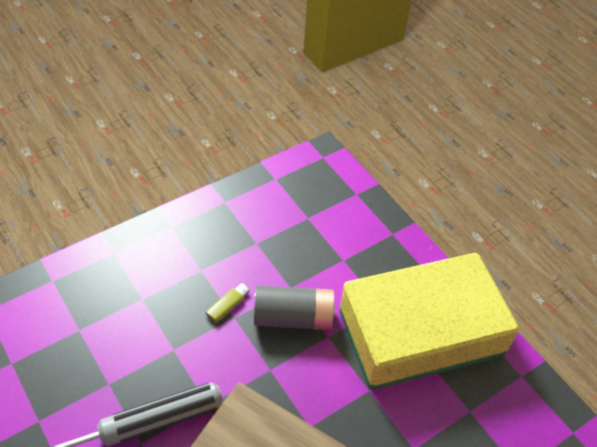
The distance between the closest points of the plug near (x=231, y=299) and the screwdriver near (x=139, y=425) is 0.046 metres.
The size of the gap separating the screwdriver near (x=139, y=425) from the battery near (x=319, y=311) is 0.047 metres.
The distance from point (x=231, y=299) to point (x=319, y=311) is 0.062 metres.
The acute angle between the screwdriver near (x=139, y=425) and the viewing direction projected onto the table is 64°.
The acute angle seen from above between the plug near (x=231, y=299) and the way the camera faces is 38°.
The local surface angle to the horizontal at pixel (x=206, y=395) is 8°.
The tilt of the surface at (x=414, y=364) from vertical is 0°.
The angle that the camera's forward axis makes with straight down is 38°.
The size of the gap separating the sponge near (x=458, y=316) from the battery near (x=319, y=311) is 0.005 metres.
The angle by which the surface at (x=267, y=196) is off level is 0°.
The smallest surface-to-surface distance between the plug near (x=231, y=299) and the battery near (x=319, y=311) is 0.008 metres.
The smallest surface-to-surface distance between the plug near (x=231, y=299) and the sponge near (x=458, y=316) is 0.061 metres.
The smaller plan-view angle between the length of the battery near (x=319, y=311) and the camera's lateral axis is 2°.
